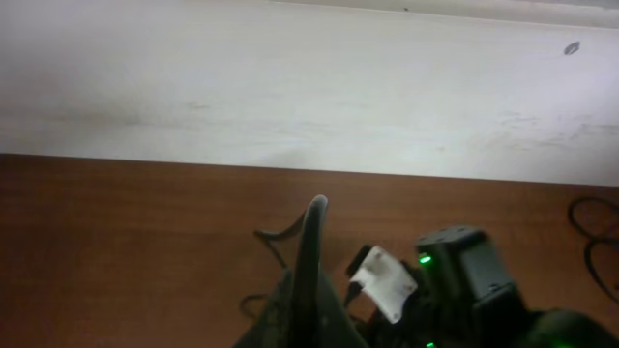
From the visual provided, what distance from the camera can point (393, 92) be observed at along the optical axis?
49.0cm

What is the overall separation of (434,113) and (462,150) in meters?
0.14

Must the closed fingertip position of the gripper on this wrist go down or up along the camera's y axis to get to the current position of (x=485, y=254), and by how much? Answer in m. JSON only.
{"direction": "down", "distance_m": 0.036}

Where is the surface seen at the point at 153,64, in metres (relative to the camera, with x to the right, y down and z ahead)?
(-0.228, -0.161, 0.452)

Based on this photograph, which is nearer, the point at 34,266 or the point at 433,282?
the point at 433,282

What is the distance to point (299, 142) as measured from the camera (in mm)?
601

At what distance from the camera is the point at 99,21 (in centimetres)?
39.7

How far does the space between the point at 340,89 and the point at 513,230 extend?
0.47 meters

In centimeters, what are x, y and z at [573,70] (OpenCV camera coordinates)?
(37.9, -15.2, 44.8)

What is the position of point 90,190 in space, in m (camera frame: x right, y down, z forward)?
(-0.433, 0.031, 0.612)

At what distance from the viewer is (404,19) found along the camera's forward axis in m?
0.39

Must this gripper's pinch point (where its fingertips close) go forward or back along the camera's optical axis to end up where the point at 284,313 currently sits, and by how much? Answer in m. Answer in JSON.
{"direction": "back", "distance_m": 0.029}

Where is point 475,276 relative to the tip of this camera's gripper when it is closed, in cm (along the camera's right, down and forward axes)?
(14.1, 5.3, 17.0)

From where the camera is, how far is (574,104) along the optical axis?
50.8 centimetres

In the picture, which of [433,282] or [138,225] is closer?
[433,282]

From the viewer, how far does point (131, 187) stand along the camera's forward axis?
0.62 meters

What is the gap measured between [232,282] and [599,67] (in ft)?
2.14

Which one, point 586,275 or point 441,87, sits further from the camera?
point 586,275

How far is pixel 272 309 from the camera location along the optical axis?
68 millimetres

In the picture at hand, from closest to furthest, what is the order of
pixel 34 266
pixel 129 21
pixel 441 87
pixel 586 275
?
pixel 129 21
pixel 441 87
pixel 34 266
pixel 586 275

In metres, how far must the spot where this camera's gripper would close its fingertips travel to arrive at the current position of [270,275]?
0.49

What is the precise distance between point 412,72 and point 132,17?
382 millimetres

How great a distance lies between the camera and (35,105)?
0.53 meters

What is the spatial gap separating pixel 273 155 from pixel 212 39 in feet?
0.89

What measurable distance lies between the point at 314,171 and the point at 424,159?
0.23 m

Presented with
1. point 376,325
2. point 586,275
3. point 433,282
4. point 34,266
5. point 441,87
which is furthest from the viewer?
point 586,275

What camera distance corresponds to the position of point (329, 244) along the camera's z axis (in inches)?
23.40
